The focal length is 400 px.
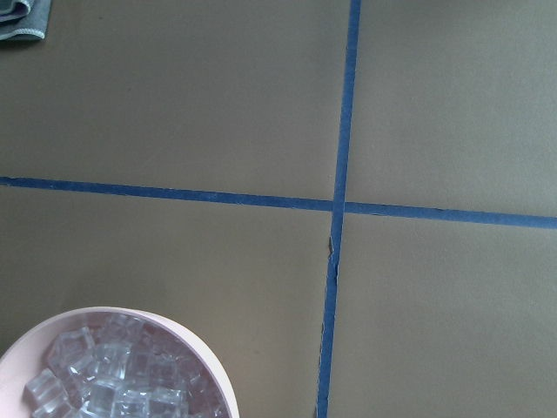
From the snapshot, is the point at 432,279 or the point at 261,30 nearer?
the point at 432,279

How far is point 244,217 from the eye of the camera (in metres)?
0.385

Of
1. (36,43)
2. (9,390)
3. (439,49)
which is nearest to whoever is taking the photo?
(9,390)

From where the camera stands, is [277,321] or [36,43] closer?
[277,321]

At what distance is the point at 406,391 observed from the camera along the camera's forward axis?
1.157ft

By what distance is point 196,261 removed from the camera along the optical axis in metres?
0.386

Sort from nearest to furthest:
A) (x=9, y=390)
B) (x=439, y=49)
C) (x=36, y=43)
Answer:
(x=9, y=390)
(x=439, y=49)
(x=36, y=43)

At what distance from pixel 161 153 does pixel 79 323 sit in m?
0.172

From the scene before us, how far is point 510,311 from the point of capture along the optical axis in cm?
34.9

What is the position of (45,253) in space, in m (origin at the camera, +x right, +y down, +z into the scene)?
(-0.236, 0.047, 0.406)

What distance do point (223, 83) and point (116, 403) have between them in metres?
0.300

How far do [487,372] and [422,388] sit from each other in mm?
57

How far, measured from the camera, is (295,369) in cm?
36.5

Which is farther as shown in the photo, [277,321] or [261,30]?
[261,30]

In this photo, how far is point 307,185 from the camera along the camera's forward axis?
1.247 feet

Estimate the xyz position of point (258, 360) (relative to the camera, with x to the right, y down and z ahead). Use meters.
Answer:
(-0.020, 0.140, 0.370)

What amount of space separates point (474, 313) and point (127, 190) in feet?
1.131

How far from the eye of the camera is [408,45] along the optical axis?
0.381 meters

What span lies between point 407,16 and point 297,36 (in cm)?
10.6

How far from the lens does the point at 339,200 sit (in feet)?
1.231

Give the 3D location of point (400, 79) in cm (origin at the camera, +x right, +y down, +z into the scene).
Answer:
(11.4, -12.0, 37.9)

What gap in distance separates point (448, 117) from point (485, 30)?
9.0 centimetres

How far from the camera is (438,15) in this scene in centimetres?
38.0
